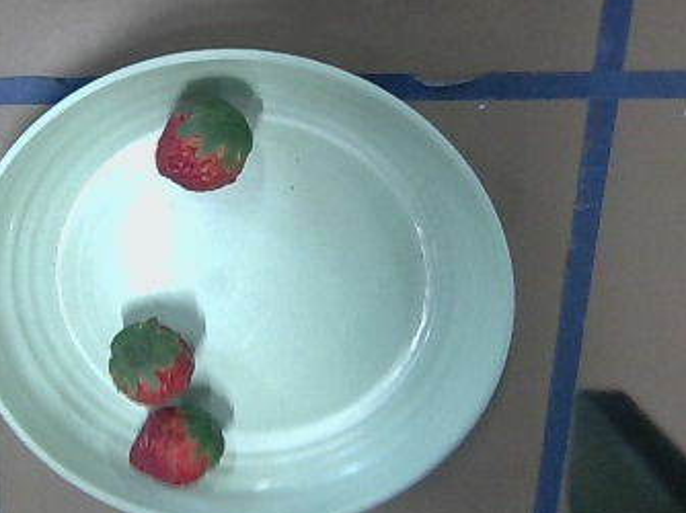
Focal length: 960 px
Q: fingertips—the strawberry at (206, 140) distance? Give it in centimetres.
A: 15.9 centimetres
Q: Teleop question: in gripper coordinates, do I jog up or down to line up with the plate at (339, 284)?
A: down
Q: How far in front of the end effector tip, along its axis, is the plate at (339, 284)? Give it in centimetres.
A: 19.2 centimetres
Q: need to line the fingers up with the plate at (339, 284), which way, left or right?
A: right
